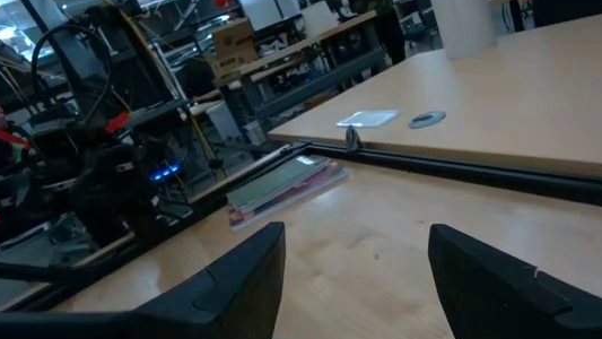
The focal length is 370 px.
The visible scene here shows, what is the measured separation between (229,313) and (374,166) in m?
0.567

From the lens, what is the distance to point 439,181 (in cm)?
47.7

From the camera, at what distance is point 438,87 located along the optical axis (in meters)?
0.876

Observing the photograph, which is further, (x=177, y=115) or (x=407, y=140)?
(x=177, y=115)

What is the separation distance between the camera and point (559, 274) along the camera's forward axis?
269 mm

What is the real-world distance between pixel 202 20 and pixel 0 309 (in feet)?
16.721

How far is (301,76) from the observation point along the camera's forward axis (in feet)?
10.252

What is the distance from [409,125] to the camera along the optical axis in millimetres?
713

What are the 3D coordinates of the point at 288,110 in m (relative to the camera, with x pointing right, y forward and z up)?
(-0.082, 2.604, 0.418)

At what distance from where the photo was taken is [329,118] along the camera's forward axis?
1045 mm

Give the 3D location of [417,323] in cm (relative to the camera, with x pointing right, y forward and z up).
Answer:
(9.3, 28.7, -12.3)

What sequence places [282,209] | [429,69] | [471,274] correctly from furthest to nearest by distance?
[429,69] → [282,209] → [471,274]

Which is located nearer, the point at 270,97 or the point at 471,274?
the point at 471,274

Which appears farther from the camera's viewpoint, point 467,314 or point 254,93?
point 254,93

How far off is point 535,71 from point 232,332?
825mm

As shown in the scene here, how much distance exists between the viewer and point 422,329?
280 mm

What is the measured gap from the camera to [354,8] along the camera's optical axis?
291.4 cm

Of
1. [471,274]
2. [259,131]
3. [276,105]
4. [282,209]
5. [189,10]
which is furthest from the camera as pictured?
[189,10]

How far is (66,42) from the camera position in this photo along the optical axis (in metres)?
0.965

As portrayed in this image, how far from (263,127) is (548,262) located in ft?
7.383

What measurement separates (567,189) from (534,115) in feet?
0.762

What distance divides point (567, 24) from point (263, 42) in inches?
78.98

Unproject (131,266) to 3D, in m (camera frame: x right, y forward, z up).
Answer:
(-0.298, 0.663, -0.170)
